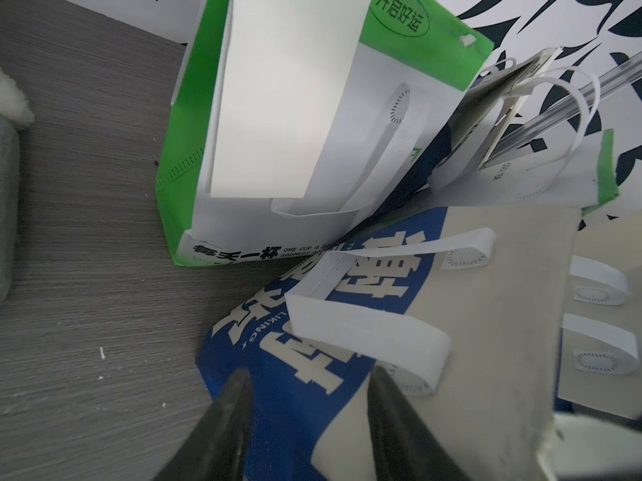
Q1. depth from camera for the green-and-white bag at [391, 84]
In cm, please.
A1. From where the picture was taken, the green-and-white bag at [391, 84] is about 17.0 cm away.

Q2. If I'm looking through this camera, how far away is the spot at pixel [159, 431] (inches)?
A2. The spot at pixel [159, 431] lies at roughly 8.8 in from the camera.

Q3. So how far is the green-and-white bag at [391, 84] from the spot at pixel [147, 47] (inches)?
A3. The Euclidean distance from the green-and-white bag at [391, 84] to the spot at pixel [147, 47] measures 13.5 in.

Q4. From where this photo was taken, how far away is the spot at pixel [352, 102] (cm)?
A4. The spot at pixel [352, 102] has a depth from the camera of 16.4 cm.

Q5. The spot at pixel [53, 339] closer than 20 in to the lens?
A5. Yes.

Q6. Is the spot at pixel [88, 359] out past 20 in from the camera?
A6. No.

